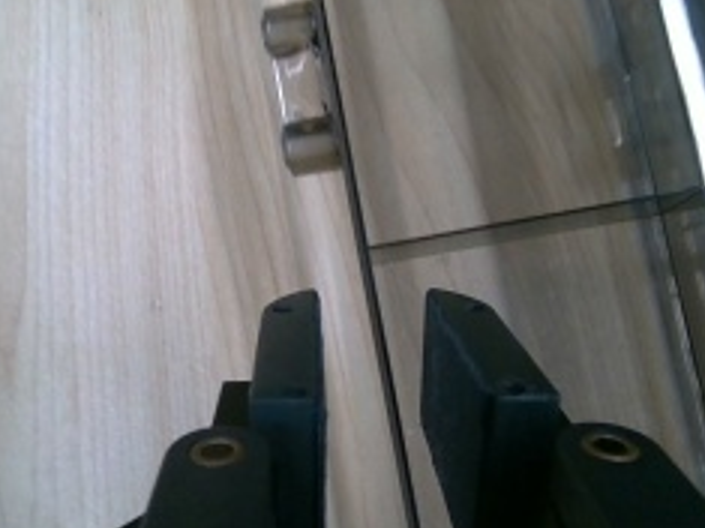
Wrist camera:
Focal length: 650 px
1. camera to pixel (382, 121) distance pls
17.8 centimeters
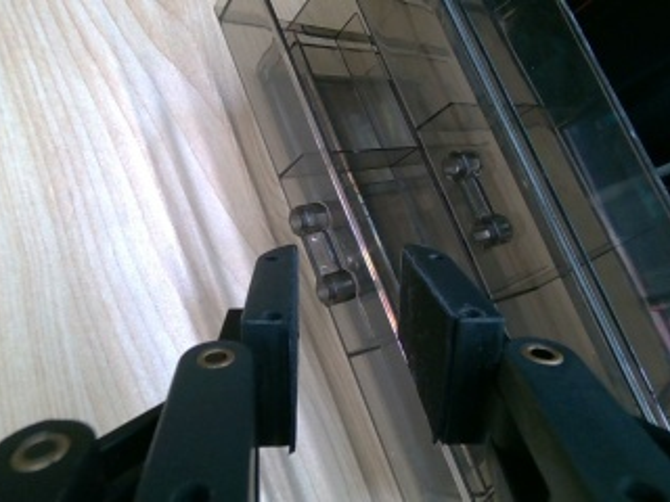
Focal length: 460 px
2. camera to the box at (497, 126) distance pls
15.5 centimeters
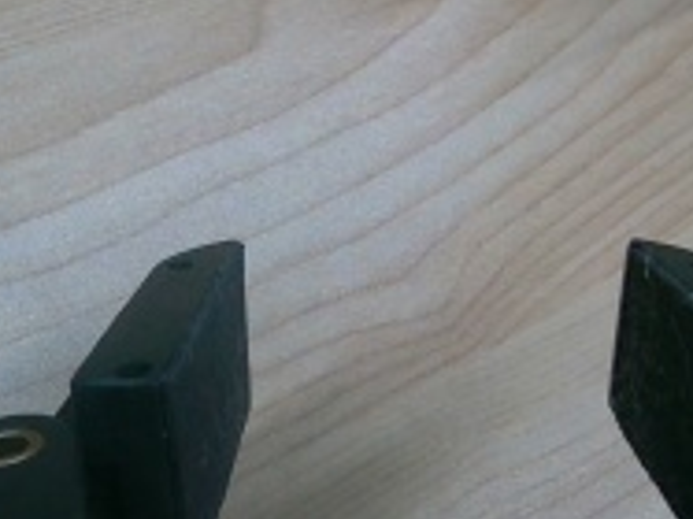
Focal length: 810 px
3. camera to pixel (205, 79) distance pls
15.3 centimeters
